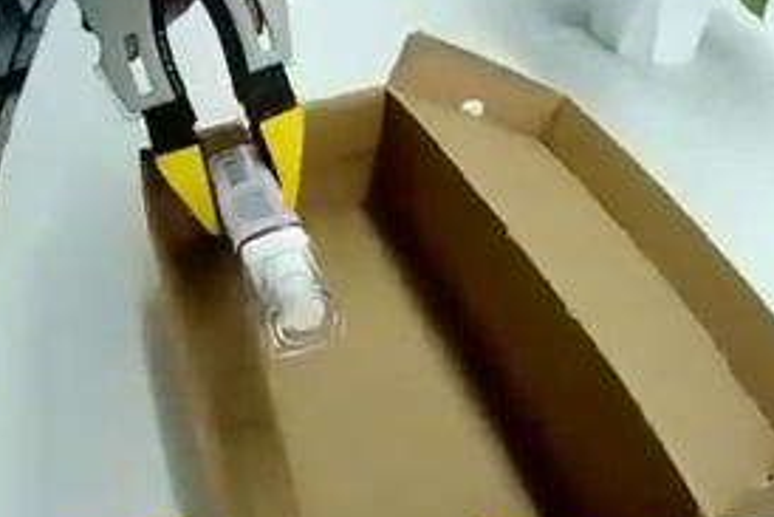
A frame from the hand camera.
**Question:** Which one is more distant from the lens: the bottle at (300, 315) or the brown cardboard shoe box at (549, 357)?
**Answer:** My answer is the brown cardboard shoe box.

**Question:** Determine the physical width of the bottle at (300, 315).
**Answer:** I'd estimate 2.8 cm.

